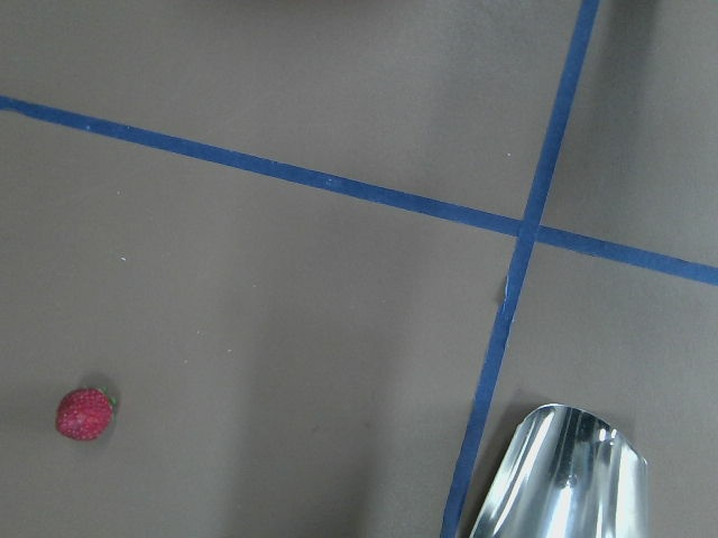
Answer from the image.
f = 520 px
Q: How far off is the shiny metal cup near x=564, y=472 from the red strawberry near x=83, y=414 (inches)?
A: 11.0 inches
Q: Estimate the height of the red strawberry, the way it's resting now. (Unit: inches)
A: 1.2 inches
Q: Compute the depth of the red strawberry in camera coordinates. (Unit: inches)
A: 12.1 inches
